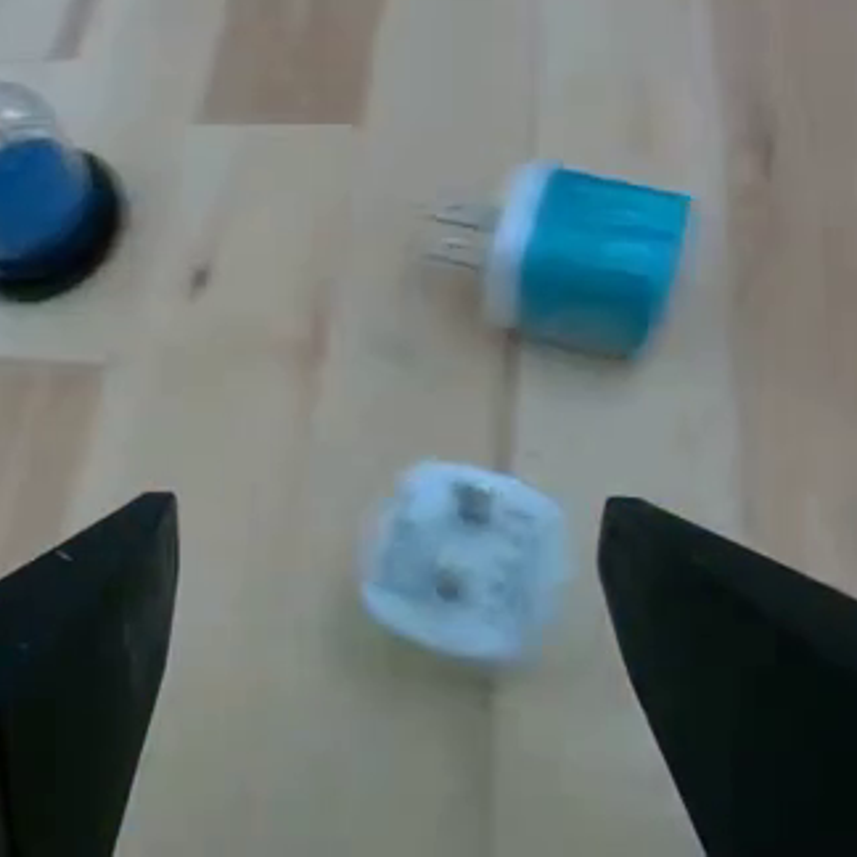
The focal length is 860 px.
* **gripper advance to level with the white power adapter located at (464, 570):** 1.9 cm
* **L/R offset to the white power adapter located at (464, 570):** 1.3 cm right
